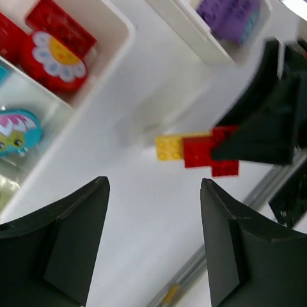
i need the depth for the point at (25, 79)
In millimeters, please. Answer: 271 millimeters
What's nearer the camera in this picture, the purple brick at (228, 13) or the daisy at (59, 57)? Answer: the daisy
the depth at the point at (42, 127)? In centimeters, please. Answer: 28.6 centimeters
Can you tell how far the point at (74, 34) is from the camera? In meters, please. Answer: 0.263 meters
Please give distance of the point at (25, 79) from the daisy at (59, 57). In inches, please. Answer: 2.2 inches
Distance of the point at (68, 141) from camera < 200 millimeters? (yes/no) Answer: no
